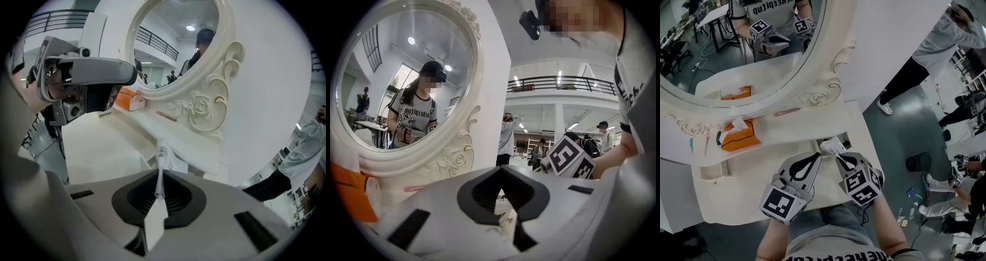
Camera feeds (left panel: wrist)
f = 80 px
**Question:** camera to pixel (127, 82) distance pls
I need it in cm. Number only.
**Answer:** 8.0

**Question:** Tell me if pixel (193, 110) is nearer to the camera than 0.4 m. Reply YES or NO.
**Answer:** YES

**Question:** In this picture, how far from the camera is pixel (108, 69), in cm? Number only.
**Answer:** 5.7

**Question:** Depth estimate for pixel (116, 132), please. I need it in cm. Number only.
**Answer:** 31.2

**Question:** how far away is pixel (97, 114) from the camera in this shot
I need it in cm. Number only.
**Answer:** 35.6

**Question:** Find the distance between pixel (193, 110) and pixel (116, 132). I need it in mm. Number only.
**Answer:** 323

